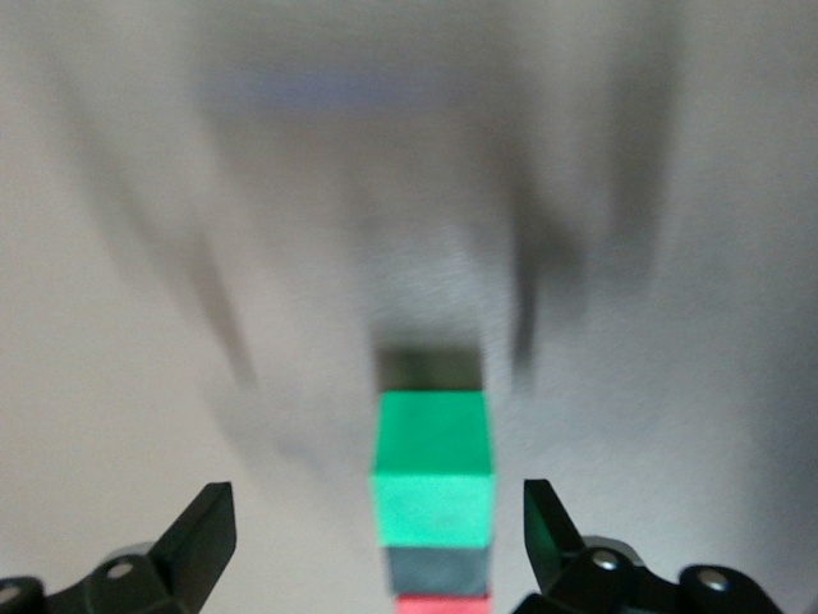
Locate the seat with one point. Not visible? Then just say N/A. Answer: N/A
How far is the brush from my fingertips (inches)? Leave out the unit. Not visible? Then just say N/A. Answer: N/A
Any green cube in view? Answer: Yes.
